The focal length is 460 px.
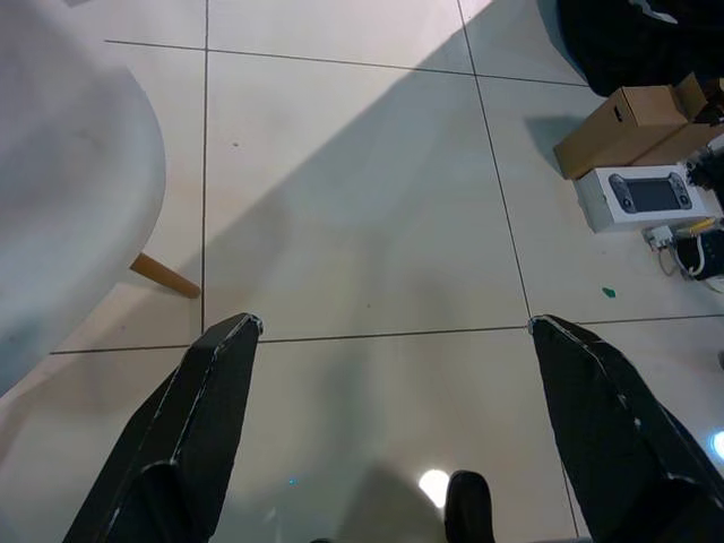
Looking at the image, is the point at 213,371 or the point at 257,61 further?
the point at 257,61

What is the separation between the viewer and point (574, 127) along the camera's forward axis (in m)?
1.030

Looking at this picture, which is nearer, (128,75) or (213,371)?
(213,371)

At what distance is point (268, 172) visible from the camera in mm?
839

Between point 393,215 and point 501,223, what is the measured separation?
8.69 inches

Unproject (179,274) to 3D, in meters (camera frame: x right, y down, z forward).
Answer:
(-0.303, 0.007, 0.745)

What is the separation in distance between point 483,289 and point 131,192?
646 millimetres

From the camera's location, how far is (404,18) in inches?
40.22

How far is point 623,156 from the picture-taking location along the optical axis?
2.957 feet

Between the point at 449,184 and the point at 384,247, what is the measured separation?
194 millimetres

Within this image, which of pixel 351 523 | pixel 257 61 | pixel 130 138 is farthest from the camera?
pixel 257 61

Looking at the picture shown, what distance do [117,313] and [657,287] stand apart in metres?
1.007

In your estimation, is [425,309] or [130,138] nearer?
[130,138]

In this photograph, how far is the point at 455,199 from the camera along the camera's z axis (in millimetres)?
900

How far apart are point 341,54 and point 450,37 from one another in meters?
0.269

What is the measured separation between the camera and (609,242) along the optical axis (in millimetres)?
945

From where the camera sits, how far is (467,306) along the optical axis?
83.8 centimetres

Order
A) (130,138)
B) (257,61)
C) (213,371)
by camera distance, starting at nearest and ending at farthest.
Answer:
(213,371), (130,138), (257,61)

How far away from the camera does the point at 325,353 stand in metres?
0.767

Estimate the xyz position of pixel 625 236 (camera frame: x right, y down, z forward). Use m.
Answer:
(0.543, -0.069, 0.958)

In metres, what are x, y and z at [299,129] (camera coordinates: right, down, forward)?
(-0.127, -0.268, 0.878)

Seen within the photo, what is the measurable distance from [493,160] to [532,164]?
8.9cm

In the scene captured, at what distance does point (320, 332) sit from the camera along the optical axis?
0.776 meters
